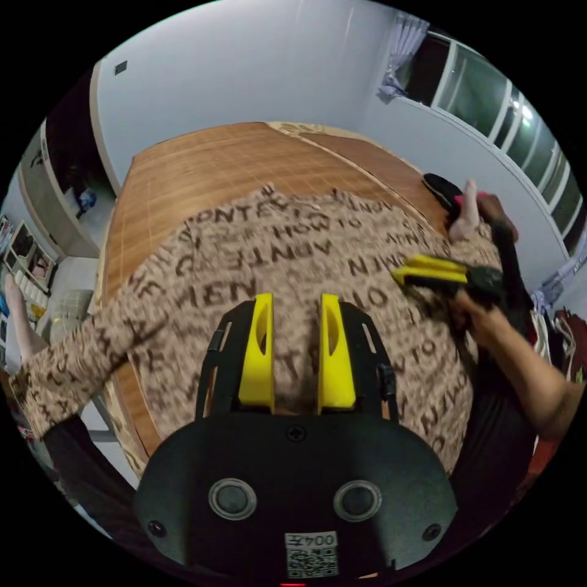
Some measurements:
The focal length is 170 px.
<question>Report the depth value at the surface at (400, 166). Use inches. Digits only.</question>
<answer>31.9</answer>
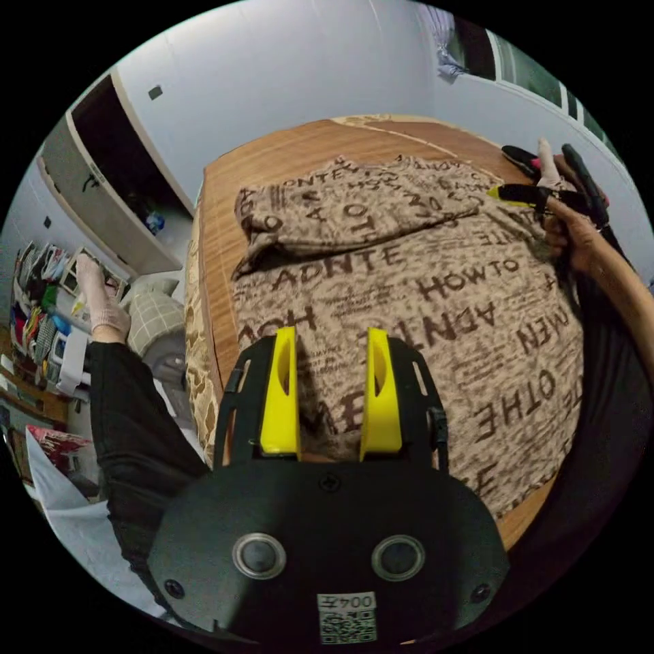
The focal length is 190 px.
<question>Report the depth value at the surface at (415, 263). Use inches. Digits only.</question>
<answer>10.3</answer>
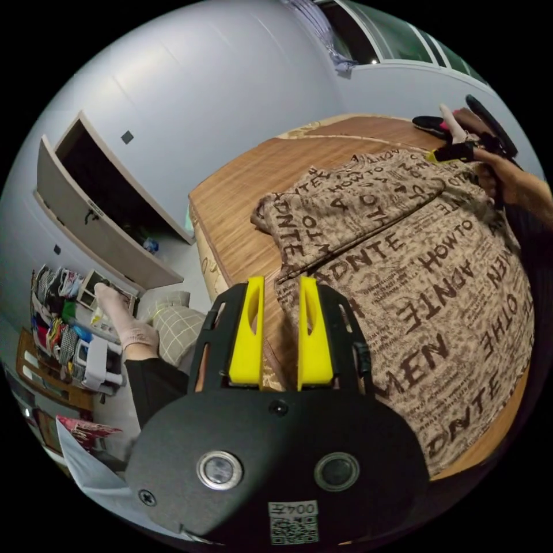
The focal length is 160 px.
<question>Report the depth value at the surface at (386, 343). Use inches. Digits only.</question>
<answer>7.5</answer>
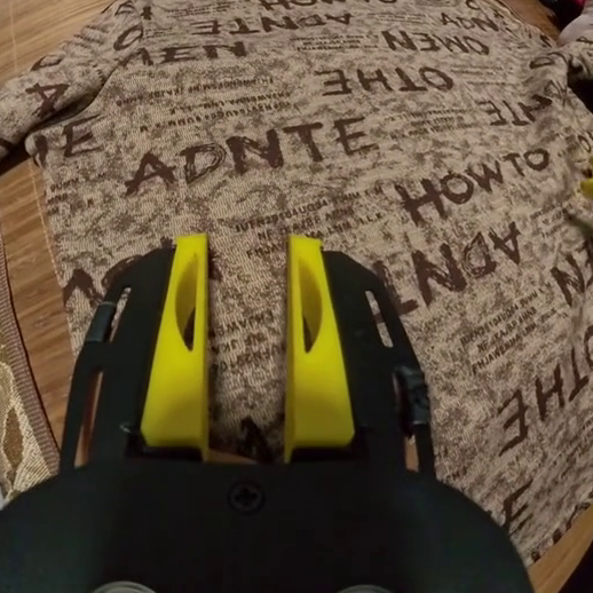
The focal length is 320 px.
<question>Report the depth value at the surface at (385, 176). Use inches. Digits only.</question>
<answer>9.7</answer>
